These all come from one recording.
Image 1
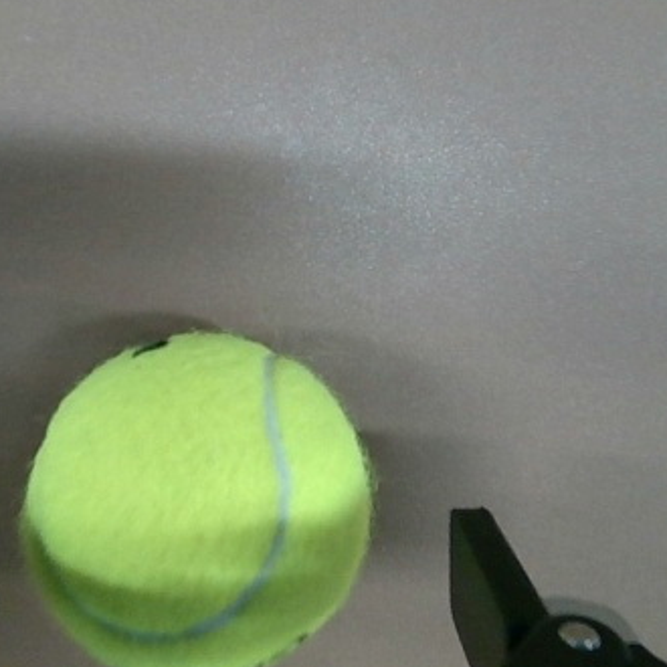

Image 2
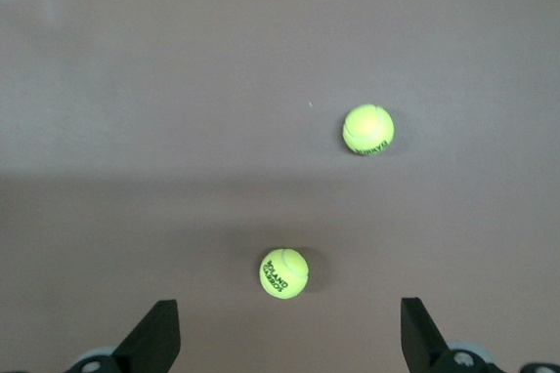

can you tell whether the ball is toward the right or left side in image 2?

right

